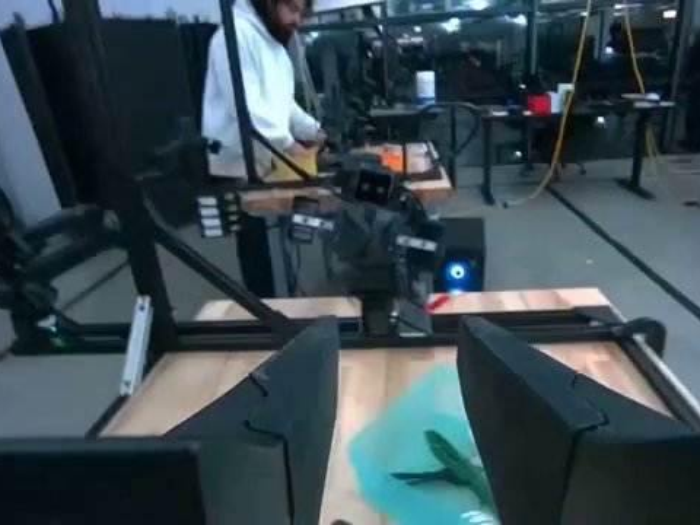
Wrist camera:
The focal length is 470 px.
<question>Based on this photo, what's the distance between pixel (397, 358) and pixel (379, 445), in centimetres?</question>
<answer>around 24.2 cm</answer>
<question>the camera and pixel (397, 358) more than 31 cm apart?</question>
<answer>yes</answer>
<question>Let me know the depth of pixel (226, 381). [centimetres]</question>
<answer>around 71.7 cm</answer>
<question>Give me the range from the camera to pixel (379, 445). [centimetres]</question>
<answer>around 50.2 cm</answer>
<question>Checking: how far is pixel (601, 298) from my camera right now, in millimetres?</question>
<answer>around 833 mm</answer>
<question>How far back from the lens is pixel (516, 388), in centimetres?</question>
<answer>around 7.6 cm</answer>
